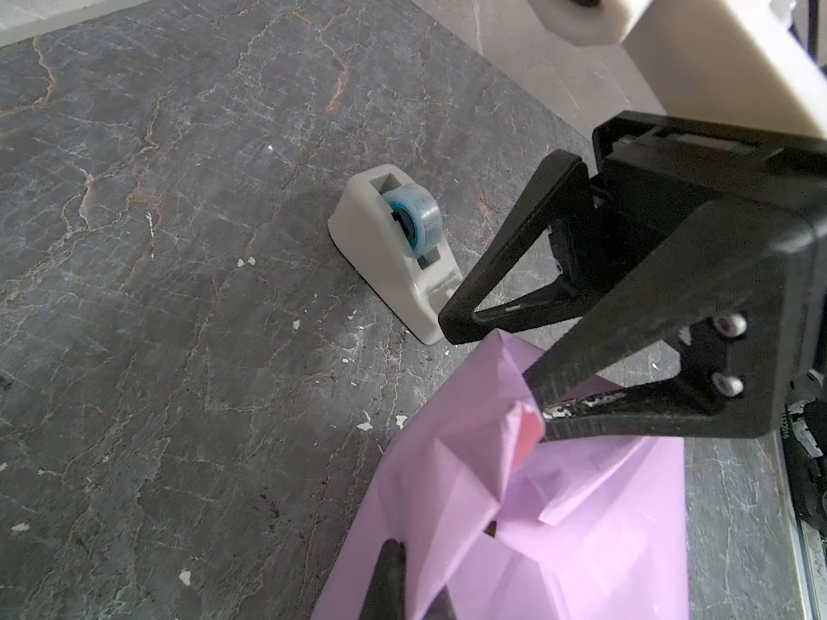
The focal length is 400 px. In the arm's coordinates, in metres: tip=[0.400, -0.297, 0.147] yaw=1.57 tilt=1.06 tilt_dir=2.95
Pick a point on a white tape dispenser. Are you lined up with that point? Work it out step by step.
White tape dispenser: pixel (395, 247)
Going straight down, the gripper lands at: (404, 569)
Gap right in the picture ≈ 0.024 m, ignoring height (the point only appears left of the landing spot because of the viewpoint)
Gap up in the picture ≈ 0.184 m
Picture right, in the arm's axes = (cos(yaw), sin(yaw)) = (cos(1.57), sin(1.57)) = (0.001, 1.000)
Picture up, in the arm's axes = (-sin(yaw), cos(yaw)) = (-1.000, 0.001)
Move = gap right · picture right + gap up · picture up = 0.024 · (0.001, 1.000) + 0.184 · (-1.000, 0.001) = (-0.184, 0.024) m
New position = tip + move = (0.400, -0.297) + (-0.184, 0.024) = (0.216, -0.273) m
Length of the move = √((-0.184)² + 0.024²) = 0.186 m
Lined up (within 0.02 m)? 0.186 ≥ 0.02, so no
